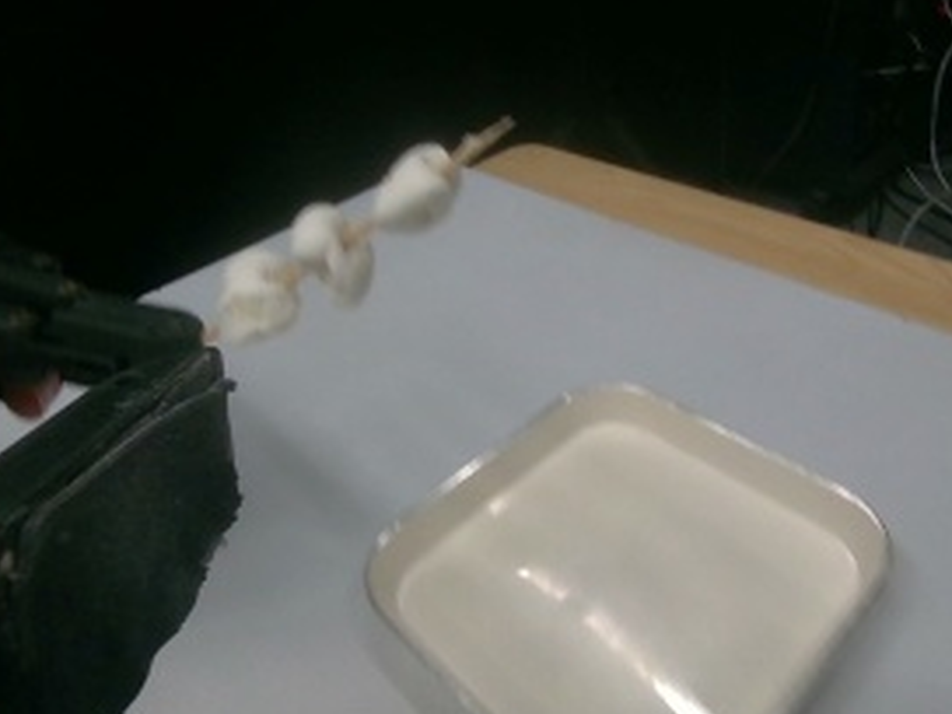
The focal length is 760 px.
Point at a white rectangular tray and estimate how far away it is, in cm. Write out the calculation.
Pixel: (624, 582)
Endpoints: (458, 473), (797, 703)
Size in pixels = √((797 - 458)² + (703 - 473)²) = 410 px
Physical size ≈ 14.9 cm
Depth = focal length · physical size / size in pixels = 760 · 14.9 / 410 = 27.6 cm
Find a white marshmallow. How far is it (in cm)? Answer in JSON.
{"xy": [418, 187], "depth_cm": 17.7}
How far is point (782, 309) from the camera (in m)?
0.407
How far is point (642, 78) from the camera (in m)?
1.512
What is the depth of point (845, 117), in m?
1.432
